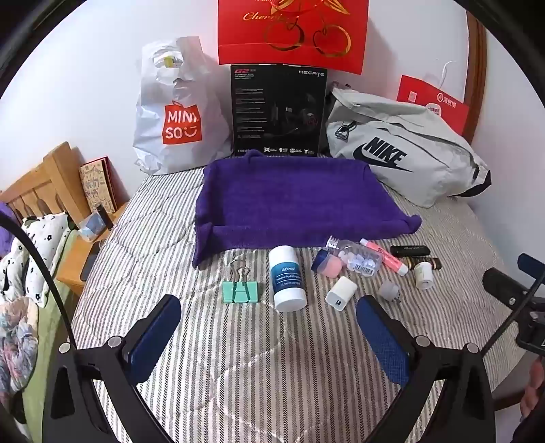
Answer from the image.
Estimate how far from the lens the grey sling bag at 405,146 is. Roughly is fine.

34 cm

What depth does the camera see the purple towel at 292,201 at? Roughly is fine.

37 cm

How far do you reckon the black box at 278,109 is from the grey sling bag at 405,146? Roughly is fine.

29 cm

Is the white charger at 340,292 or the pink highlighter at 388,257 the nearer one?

the white charger

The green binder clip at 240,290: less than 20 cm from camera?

no

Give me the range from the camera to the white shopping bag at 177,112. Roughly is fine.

33 cm

